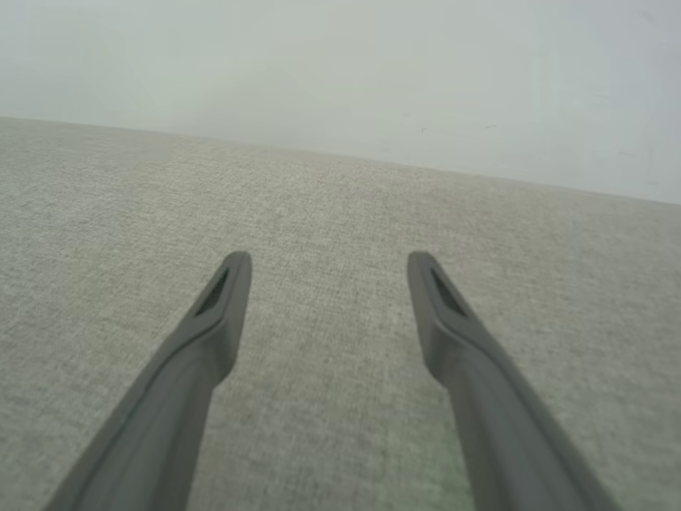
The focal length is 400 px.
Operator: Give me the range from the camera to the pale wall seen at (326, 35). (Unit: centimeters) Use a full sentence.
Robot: The range from the camera to the pale wall seen at (326, 35) is 41.4 cm.
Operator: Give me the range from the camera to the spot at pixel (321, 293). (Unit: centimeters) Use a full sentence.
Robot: The camera is separated from the spot at pixel (321, 293) by 14.5 cm.
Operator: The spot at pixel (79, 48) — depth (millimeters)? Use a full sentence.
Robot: The camera sees the spot at pixel (79, 48) at a depth of 493 mm.
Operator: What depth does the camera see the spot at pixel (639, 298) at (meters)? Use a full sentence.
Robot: Seen from the camera, the spot at pixel (639, 298) lies at a depth of 0.156 m.
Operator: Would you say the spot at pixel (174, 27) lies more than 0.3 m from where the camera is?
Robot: yes
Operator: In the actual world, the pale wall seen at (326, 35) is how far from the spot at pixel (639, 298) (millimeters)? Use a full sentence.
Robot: The actual distance between the pale wall seen at (326, 35) and the spot at pixel (639, 298) is close to 385 mm.
